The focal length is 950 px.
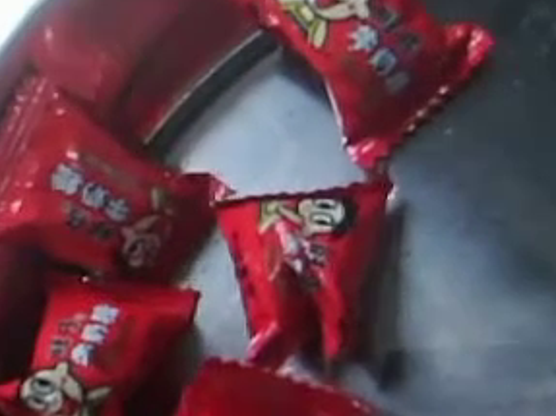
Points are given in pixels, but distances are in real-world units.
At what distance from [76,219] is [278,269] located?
0.034 m

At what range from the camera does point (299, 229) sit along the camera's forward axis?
0.152m

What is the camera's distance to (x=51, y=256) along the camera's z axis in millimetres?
156

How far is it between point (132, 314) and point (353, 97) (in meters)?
0.051

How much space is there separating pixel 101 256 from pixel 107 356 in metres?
0.017

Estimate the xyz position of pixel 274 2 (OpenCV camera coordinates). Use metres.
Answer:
(-0.001, -0.033, 0.157)

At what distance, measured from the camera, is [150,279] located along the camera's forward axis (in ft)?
0.535

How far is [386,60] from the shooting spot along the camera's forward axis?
0.156m

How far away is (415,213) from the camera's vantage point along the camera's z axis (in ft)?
0.533

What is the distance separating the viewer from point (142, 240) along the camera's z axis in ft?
0.522

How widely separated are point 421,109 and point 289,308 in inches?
1.60

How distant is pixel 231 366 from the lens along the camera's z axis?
0.145 m

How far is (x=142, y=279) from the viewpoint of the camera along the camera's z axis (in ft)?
0.533

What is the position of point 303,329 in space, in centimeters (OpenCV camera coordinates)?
(0.4, 1.9, 15.2)

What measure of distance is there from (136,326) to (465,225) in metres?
0.057

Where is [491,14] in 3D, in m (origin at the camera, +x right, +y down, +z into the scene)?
(0.035, -0.032, 0.166)

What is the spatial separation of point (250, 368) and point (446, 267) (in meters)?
0.038

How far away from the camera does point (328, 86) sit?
16.0 cm
